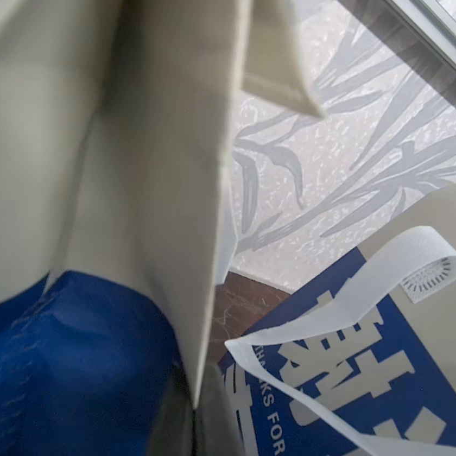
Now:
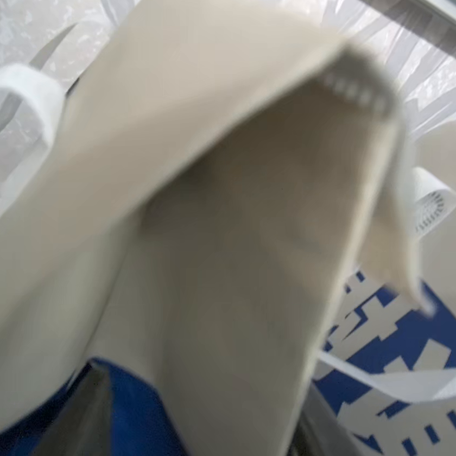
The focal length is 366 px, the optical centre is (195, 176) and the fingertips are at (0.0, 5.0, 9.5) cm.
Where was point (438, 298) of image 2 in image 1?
[437, 366]
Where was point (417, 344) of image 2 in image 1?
[410, 410]
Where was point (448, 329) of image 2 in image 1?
[444, 401]
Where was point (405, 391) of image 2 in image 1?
out of view
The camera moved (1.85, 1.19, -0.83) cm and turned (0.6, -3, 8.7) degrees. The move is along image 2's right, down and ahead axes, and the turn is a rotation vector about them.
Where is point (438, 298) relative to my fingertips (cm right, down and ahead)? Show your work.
Match in image 1: (437, 366)
Lens distortion: small
Corrected for the turn = (437, 366) rotated by (-0.6, 3, -8.7) degrees = (495, 336)
Disparity in x = 495 - 438 = 57 px
Pixels from centre = 495 - 195 = 300 px
Depth = (focal length * move right - pixels from centre * move ahead) / disparity = (366 * 1.85 - 300 * (-0.83)) / 57 = (677.1 - (-249)) / 57 = 926.1 / 57 = 16.2 cm
Right of the camera ≈ 10.8 cm
Down from the camera ≈ 5.1 cm
Offset = (right, down, depth) - fingertips = (10.8, 5.1, 16.2) - (0.0, 5.0, 9.5) = (10.8, 0.1, 6.7) cm
Is that point where the fingertips would close? no
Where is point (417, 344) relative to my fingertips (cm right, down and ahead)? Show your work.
Match in image 1: (410, 410)
Lens distortion: small
Corrected for the turn = (410, 410) rotated by (-0.6, 3, -8.7) degrees = (473, 386)
Disparity in x = 473 - 417 = 56 px
Pixels from centre = 473 - 195 = 278 px
Depth = (focal length * move right - pixels from centre * move ahead) / disparity = (366 * 1.85 - 278 * (-0.83)) / 56 = (677.1 - (-230.74)) / 56 = 907.84 / 56 = 16.2 cm
Right of the camera ≈ 9.9 cm
Down from the camera ≈ 7.0 cm
Offset = (right, down, depth) - fingertips = (9.9, 7.0, 16.2) - (0.0, 5.0, 9.5) = (9.9, 2.0, 6.7) cm
Is that point where the fingertips would close? no
